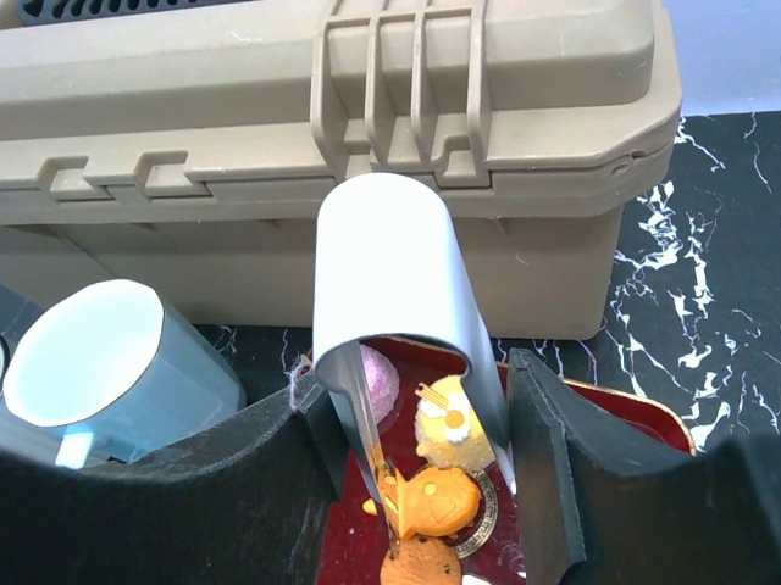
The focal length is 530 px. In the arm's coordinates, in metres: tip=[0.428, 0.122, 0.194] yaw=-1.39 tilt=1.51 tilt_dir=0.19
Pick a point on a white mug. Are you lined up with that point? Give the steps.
White mug: at (121, 380)
Going straight down, the gripper lands at: (502, 516)
Gap right in the image ≈ -0.165 m
Gap up in the image ≈ 0.044 m
Image right, in the arm's axes = (cos(yaw), sin(yaw)) = (cos(-1.39), sin(-1.39)) = (0.180, -0.984)
Image up, in the arm's axes = (-sin(yaw), cos(yaw)) = (0.984, 0.180)
Move = gap right × image right + gap up × image up = -0.165 × (0.180, -0.984) + 0.044 × (0.984, 0.180) = (0.014, 0.170) m
New position = tip + move = (0.428, 0.122) + (0.014, 0.170) = (0.442, 0.292) m
Distance to move = √(0.014² + 0.170²) = 0.171 m
Lined up (within 0.02 m)? 0.171 ≥ 0.02, so no
